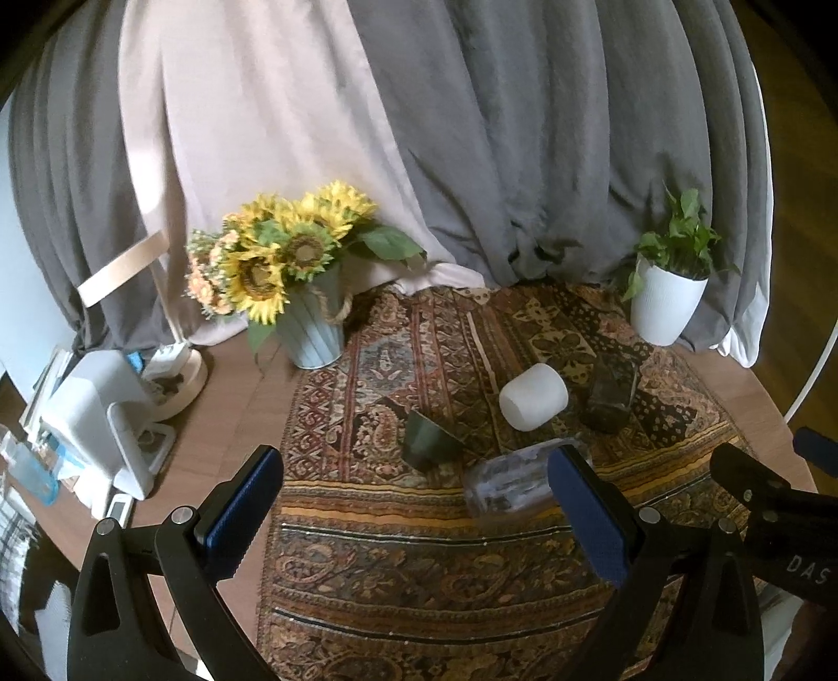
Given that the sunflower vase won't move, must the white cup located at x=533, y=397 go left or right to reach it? left
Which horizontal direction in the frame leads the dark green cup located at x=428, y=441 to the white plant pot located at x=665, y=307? right
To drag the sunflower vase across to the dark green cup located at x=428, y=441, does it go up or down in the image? down
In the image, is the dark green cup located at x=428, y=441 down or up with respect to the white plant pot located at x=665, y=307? down
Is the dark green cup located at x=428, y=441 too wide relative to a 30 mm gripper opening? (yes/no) Yes.
